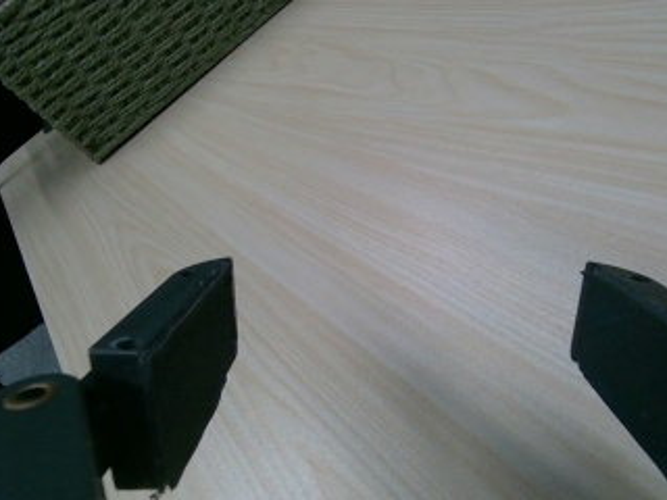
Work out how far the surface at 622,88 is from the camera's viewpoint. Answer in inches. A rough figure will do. 7 inches
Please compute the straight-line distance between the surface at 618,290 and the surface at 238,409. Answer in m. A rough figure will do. 0.14 meters
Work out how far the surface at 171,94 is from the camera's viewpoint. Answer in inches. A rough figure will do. 16 inches
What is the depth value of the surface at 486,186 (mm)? 182 millimeters
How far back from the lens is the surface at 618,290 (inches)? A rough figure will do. 3 inches
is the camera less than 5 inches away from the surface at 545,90 no
